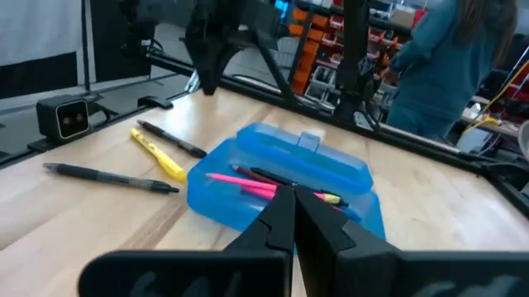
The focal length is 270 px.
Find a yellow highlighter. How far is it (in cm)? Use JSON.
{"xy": [171, 167], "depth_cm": 34.0}
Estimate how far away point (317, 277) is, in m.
0.071
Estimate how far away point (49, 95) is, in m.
2.104
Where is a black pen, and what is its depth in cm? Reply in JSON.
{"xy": [85, 173], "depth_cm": 29.3}
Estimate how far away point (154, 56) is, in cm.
75.9
